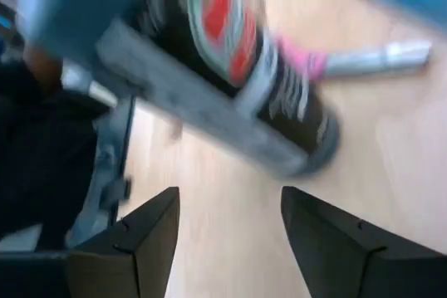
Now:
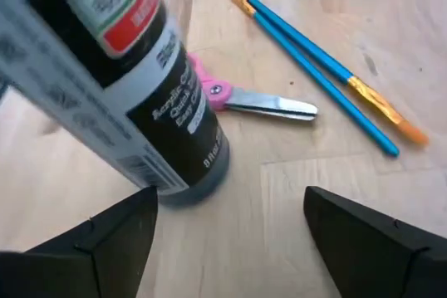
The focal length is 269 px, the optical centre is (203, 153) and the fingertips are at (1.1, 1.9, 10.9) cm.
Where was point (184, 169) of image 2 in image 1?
[301, 147]
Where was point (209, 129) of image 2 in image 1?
[316, 110]
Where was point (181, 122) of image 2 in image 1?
[291, 112]
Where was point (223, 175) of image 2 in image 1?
[335, 143]
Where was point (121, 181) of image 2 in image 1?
[243, 167]
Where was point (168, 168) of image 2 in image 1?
[285, 148]
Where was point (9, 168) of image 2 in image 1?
[154, 174]
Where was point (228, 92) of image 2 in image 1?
[323, 61]
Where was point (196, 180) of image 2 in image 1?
[311, 152]
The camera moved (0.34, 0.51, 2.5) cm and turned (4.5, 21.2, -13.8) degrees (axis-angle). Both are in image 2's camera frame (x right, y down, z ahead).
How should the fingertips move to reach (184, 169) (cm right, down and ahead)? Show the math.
Match in image 1: (301, 147)
Lens distortion: small
Without the rotation = (301, 147) rotated by (-4.5, -21.2, 13.8) degrees = (195, 179)
Disparity in x = 195 - 184 = 11 px
Pixels from centre = 195 - 203 = -8 px
Depth = (focal length * move right - pixels from centre * move ahead) / disparity = (269 * 0.34 - (-8) * 2.5) / 11 = (91.46 - (-20)) / 11 = 111.46 / 11 = 10.1 cm
Right of the camera = (x - centre x) * depth / focal length = (184 - 203) * 10.1 / 269 = -0.7 cm
Down from the camera = (y - centre y) * depth / focal length = (169 - 153) * 10.1 / 269 = 0.6 cm
From the fingertips = (right, down, depth) - fingertips = (-0.7, 0.6, 10.1) - (1.1, 1.9, 10.9) = (-1.8, -1.3, -0.8) cm
Would the fingertips close on that exact spot? maybe
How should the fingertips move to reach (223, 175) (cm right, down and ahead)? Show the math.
Match in image 1: (335, 143)
Lens distortion: small
Without the rotation = (335, 143) rotated by (-4.5, -21.2, 13.8) degrees = (224, 182)
Disparity in y = 182 - 175 = 7 px, too small to triangulate
Depth ~ 13.6 cm
Right of the camera = (x - centre x) * depth / focal length = (223 - 203) * 13.6 / 269 = 1.0 cm
Down from the camera = (y - centre y) * depth / focal length = (175 - 153) * 13.6 / 269 = 1.1 cm
From the fingertips = (right, down, depth) - fingertips = (1.0, 1.1, 13.6) - (1.1, 1.9, 10.9) = (-0.1, -0.8, 2.7) cm
Would the fingertips close on that exact spot? no
